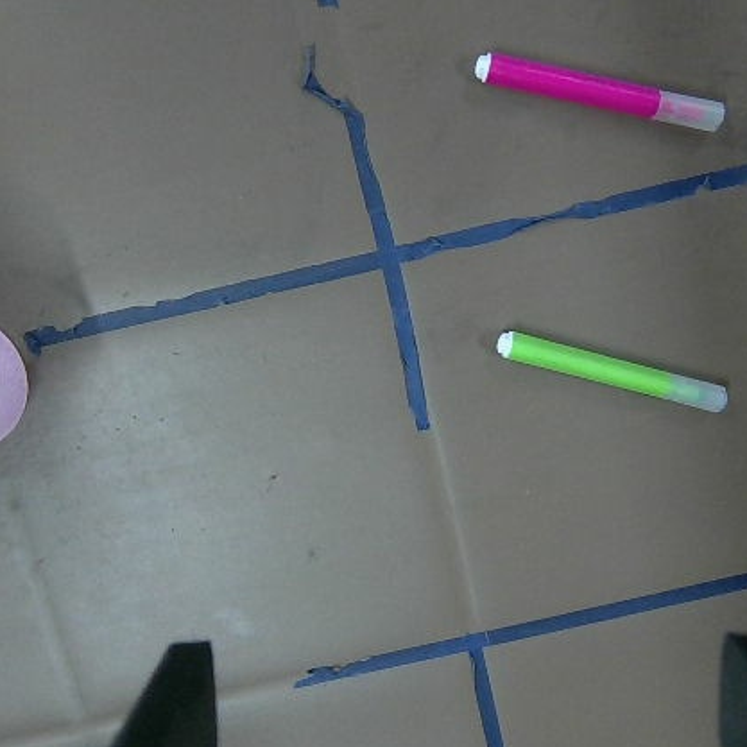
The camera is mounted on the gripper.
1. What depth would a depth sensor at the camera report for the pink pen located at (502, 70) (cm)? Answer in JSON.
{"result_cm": 43}
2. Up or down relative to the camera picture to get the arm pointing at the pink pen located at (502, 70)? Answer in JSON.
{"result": "up"}
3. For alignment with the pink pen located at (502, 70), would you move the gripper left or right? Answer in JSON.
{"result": "right"}
